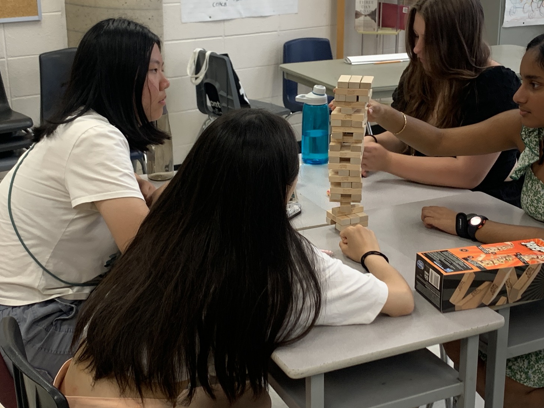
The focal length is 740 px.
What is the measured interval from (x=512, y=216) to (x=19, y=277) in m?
1.26

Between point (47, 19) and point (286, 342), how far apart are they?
124 inches

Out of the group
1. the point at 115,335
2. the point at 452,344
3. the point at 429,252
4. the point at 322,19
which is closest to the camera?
the point at 115,335

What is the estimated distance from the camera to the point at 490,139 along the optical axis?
211cm

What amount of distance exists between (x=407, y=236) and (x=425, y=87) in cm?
79

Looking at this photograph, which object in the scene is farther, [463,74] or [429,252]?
[463,74]

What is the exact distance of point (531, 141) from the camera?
196 cm

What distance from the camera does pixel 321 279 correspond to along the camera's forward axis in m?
1.37

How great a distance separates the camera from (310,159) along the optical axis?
2471 mm

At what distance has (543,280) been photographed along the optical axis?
1.48 meters

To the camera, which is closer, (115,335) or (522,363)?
(115,335)

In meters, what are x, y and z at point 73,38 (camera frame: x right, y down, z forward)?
(-1.06, -0.89, 3.97)

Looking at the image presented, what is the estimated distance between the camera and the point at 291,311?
1328mm

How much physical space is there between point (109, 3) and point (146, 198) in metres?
2.10

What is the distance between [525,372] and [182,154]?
125 inches

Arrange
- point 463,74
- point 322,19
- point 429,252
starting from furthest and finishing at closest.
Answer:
point 322,19 → point 463,74 → point 429,252

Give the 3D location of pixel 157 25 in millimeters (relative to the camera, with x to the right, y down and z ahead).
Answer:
(-623, -972, 4041)

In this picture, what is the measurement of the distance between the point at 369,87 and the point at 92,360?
0.90 metres

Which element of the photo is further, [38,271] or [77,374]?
[38,271]

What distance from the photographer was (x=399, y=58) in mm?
4271

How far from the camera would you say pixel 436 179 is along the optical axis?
2240mm

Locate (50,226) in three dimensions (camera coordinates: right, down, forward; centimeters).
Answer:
(-52, 5, 177)

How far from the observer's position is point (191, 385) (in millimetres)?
1305
